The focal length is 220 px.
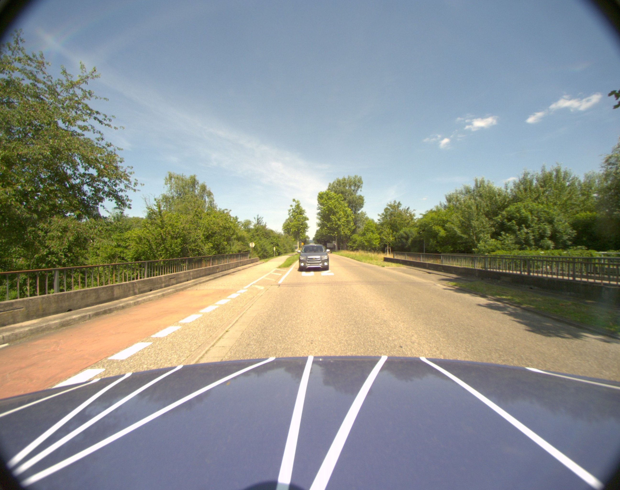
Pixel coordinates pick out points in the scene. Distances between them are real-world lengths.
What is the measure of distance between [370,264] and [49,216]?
18.4 m

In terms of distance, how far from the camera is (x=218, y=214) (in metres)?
23.5

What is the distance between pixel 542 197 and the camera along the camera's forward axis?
24.8m

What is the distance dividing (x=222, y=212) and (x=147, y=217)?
6742mm

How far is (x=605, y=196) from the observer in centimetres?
1892

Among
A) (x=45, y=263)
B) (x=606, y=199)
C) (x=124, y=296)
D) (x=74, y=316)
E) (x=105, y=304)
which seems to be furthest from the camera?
(x=606, y=199)

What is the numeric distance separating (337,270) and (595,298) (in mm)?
9767

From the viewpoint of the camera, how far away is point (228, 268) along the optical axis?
13.4 meters

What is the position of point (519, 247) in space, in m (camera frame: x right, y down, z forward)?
(19.70, 0.00, 20.58)

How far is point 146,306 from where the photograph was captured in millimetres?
6106

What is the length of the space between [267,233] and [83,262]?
33.2m

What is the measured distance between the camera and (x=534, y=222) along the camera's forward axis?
2029cm

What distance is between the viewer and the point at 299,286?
8728 mm

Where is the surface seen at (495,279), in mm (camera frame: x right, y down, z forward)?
(7035, 1219, 8317)

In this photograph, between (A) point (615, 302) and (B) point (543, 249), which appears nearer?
(A) point (615, 302)

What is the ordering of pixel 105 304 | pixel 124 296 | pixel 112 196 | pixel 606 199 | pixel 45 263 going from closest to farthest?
pixel 105 304
pixel 124 296
pixel 45 263
pixel 112 196
pixel 606 199

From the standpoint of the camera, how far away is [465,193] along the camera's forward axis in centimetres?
2997

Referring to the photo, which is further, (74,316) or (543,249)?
(543,249)

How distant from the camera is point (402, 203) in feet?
188

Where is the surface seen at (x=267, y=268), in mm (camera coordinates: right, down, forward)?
(-3304, 1581, 16406)

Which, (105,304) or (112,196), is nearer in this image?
(105,304)

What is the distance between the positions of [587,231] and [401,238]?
2849 centimetres

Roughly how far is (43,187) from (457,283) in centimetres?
1616
